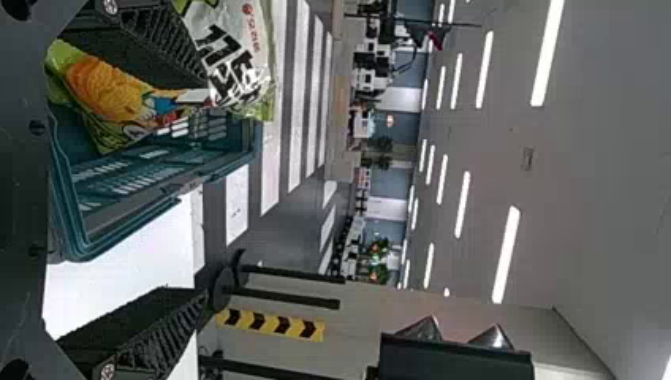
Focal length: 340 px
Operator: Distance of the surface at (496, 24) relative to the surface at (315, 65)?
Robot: In the real scene, the surface at (315, 65) and the surface at (496, 24) are separated by 10.1ft, point to point.
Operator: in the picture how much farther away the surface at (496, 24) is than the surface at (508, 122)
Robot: Behind the surface at (508, 122), at a greater camera distance, sits the surface at (496, 24), by 3.3ft.
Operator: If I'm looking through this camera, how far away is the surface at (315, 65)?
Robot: The camera sees the surface at (315, 65) at a depth of 16.1ft.
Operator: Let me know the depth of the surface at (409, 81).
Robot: The z-distance from the camera to the surface at (409, 81) is 42.6ft.
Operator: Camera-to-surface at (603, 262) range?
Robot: The z-distance from the camera to the surface at (603, 262) is 7.9ft.
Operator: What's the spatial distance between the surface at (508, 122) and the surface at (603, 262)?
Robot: From the surface at (508, 122) to the surface at (603, 262) it is 8.4ft.
